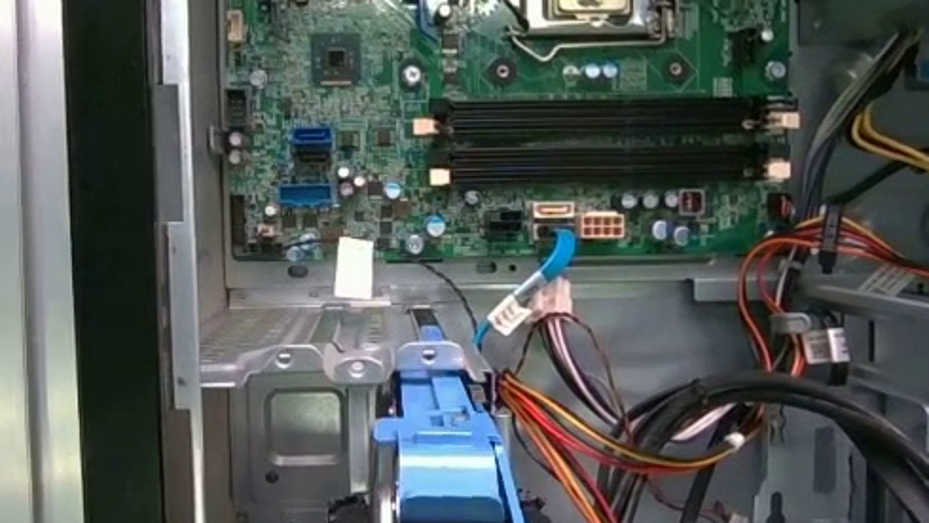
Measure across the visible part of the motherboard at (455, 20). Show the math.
Physical size ~ 24.3 cm
Opposite edges: (223, 22), (788, 19)
Size in pixels = sqrt((788 - 223)**2 + (22 - 19)**2) = 565 px
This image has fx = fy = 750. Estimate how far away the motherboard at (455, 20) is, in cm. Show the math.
Depth = focal length * physical size / size in pixels = 750 * 24.3 / 565 = 32.3 cm
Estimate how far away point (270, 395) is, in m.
0.343
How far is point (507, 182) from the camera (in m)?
0.322
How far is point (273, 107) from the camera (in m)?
0.322
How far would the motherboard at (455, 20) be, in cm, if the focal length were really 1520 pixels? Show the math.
Depth = focal length * physical size / size in pixels = 1520 * 24.3 / 565 = 65.4 cm
